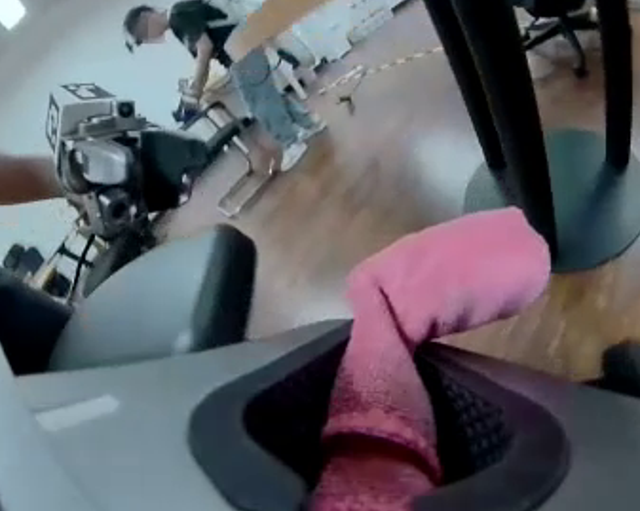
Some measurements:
Which of the surface at (x=587, y=50) or the surface at (x=221, y=171) is the shorter distance from the camera?
Answer:
The surface at (x=587, y=50).
Quick one: depth of the surface at (x=316, y=194)?
Answer:
Approx. 1.49 m.
What is the depth value of the surface at (x=255, y=173)?
Answer:
Approx. 2.26 m.
How far away does the surface at (x=462, y=151) sit from the point where this was shot?
Answer:
Approx. 0.98 m.
In this picture, how far from the camera is the surface at (x=228, y=208)?
Answer:
Approx. 2.17 m.
How far apart, point to point, are the surface at (x=221, y=171) and the surface at (x=325, y=223)?
Answer:
Approx. 2.17 m.
